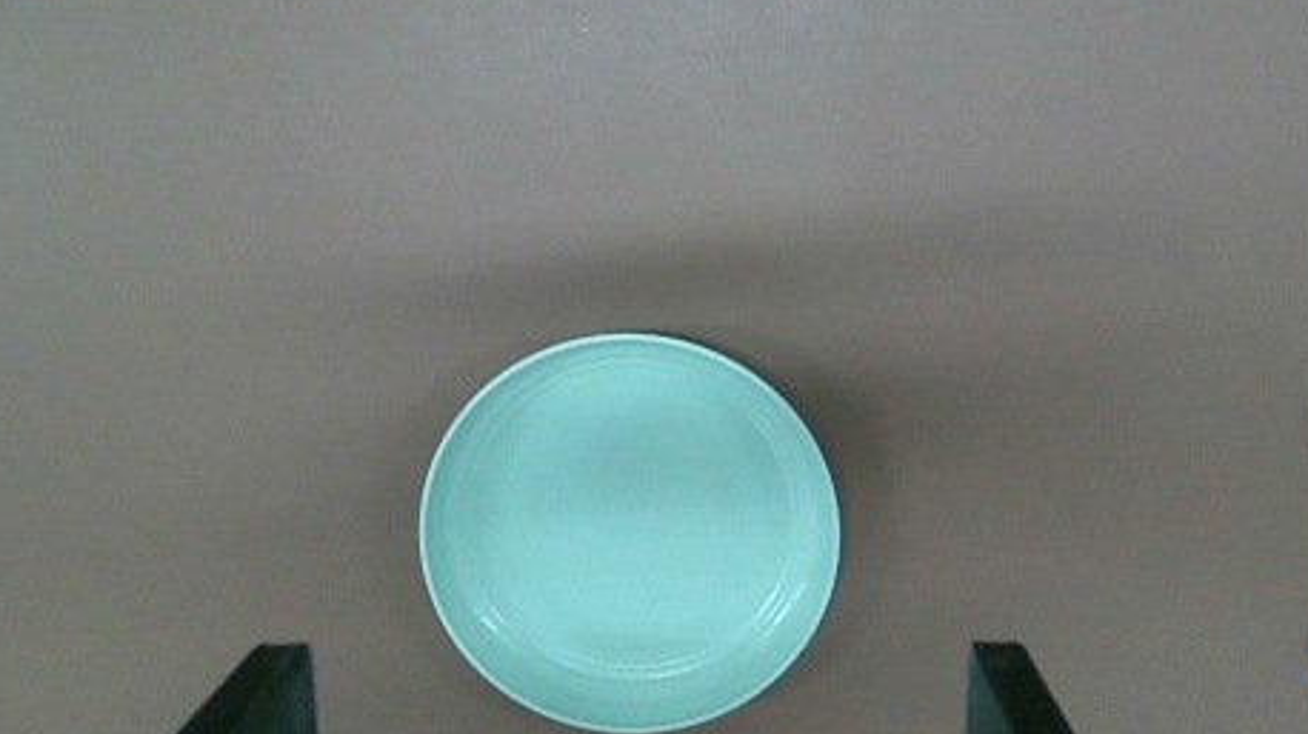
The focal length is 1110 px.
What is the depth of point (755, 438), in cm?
53.3
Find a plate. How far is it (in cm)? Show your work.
Position in the image: (626, 506)
Opposite edges: (421, 534), (838, 534)
Size in pixels = 838 - 421 = 417 px
Physical size ≈ 19.9 cm
Depth = focal length · physical size / size in pixels = 1110 · 19.9 / 417 = 53.0 cm
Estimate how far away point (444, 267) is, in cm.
53.2
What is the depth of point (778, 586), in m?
0.539
